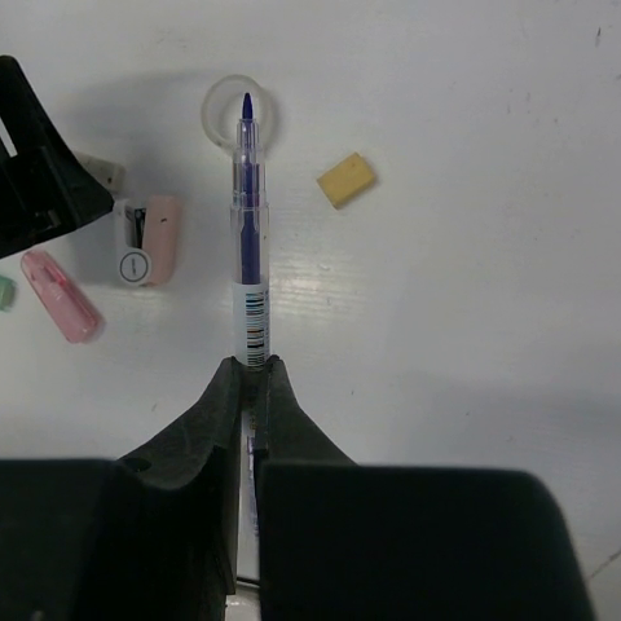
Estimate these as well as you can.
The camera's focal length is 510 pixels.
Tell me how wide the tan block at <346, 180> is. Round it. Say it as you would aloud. Four centimetres.
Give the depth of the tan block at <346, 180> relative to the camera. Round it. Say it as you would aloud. Thirty-three centimetres.
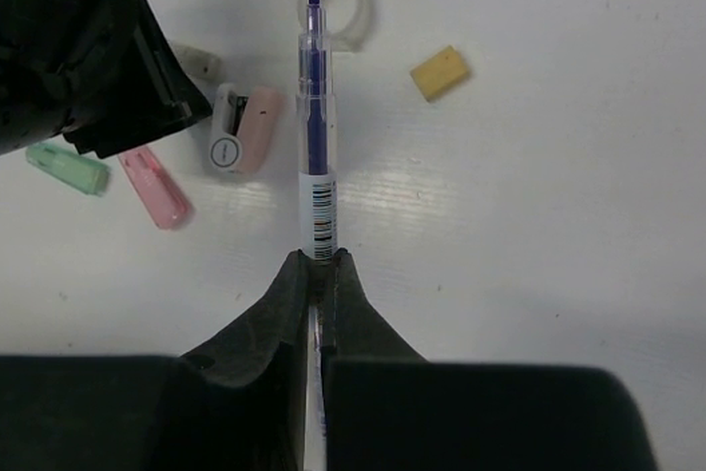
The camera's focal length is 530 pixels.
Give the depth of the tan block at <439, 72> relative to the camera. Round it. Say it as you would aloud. Thirty-four centimetres.
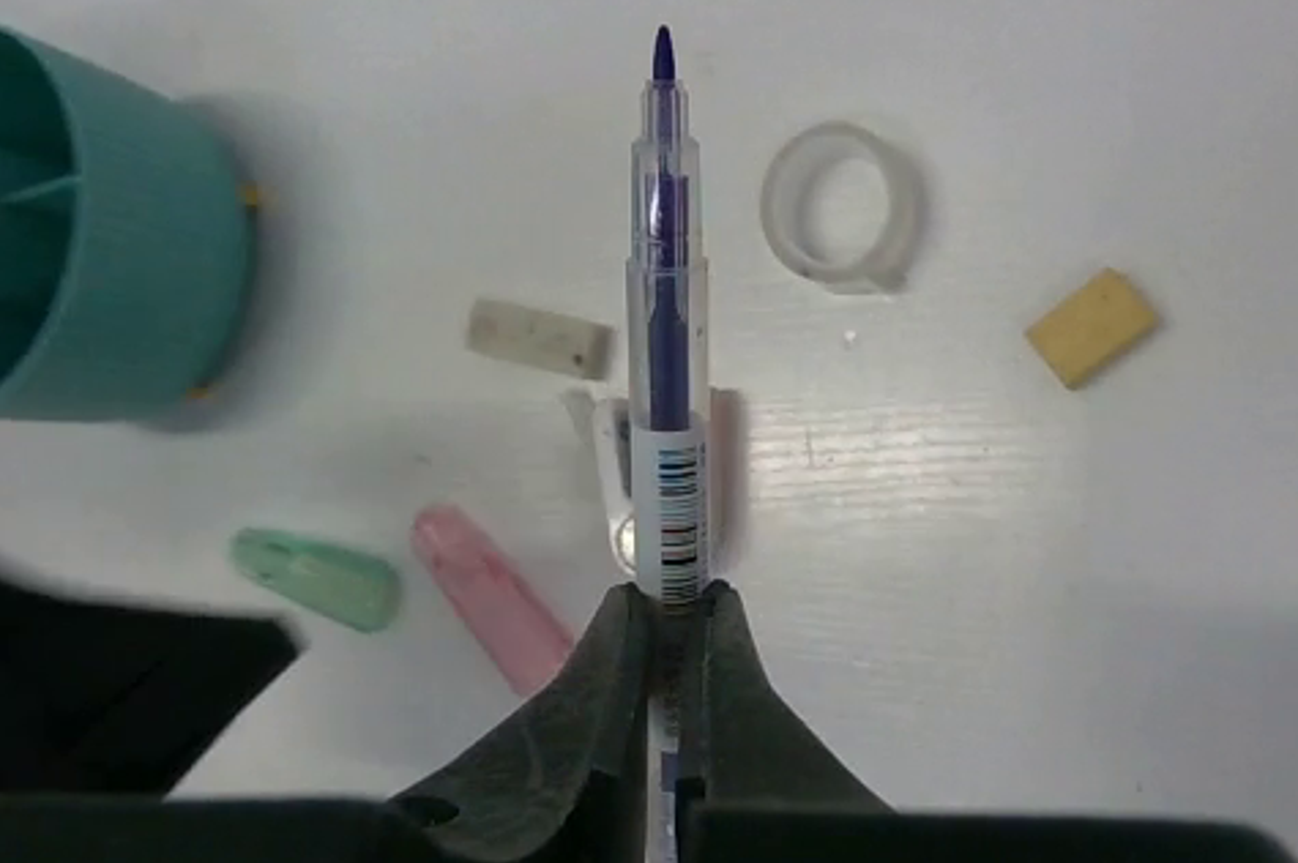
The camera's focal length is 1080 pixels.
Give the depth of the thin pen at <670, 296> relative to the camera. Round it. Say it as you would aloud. Thirteen centimetres.
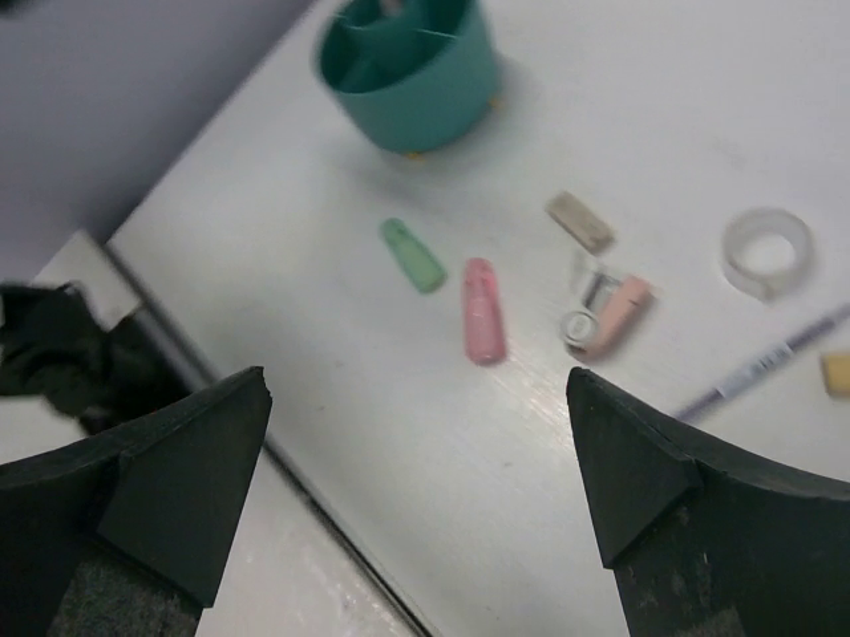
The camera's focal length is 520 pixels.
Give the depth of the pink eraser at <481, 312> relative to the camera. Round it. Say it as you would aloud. Thirty-nine centimetres.
